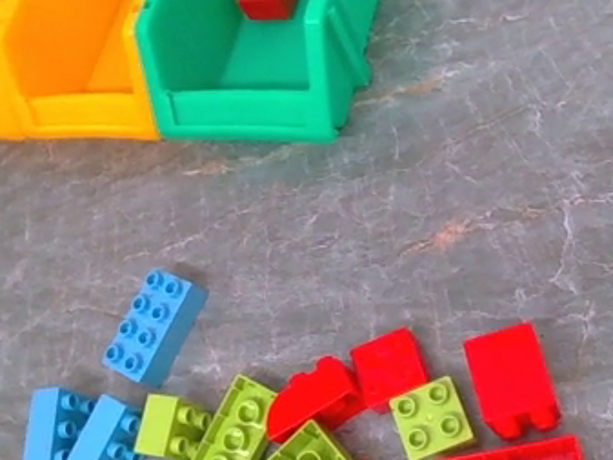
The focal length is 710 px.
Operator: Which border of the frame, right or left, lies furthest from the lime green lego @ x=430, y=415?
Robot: left
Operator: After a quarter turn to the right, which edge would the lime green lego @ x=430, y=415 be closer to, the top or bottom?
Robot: bottom
